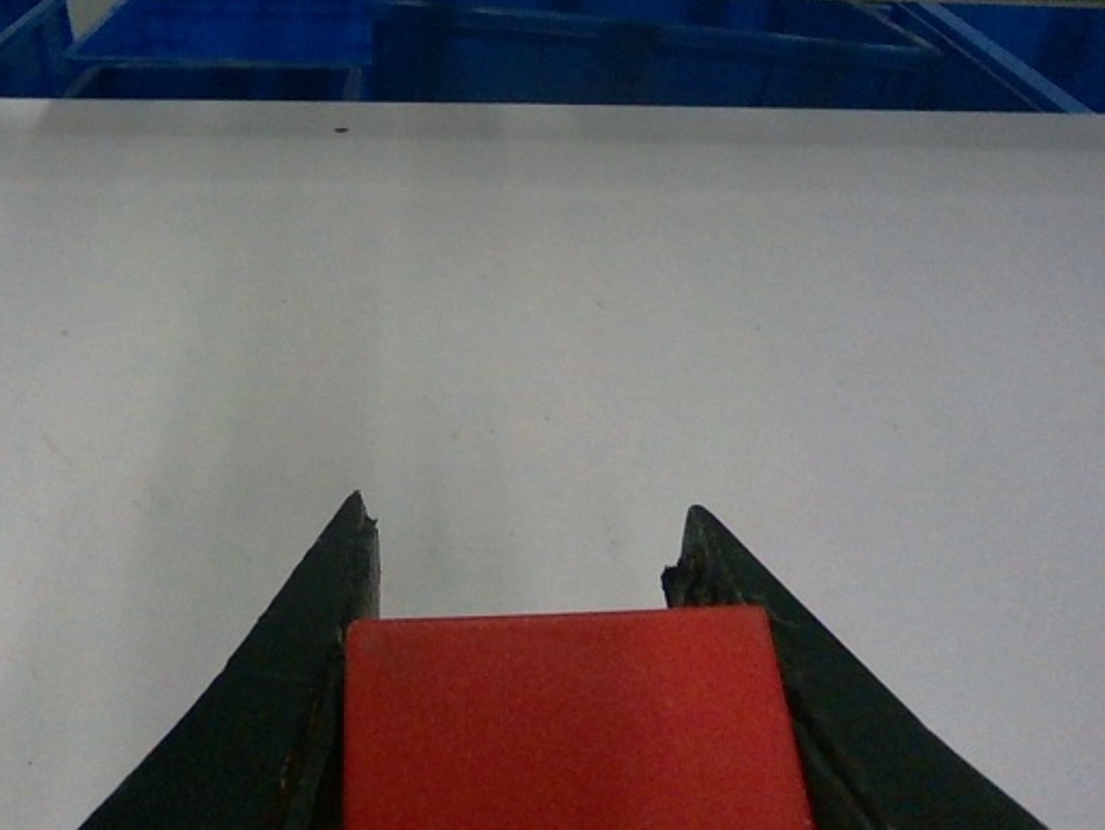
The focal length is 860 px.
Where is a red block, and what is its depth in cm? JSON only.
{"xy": [599, 721], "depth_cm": 6.2}
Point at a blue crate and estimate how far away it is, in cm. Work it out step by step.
Location: (648, 50)
Edges: (374, 45), (936, 54)
Span in pixels = √((936 − 374)² + (54 − 45)²) = 562 px
Real span ≈ 48.4 cm
Depth = focal length × real span / span in pixels = 860 × 48.4 / 562 = 74.1 cm
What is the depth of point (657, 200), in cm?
41.0
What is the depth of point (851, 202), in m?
0.417
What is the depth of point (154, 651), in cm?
24.9
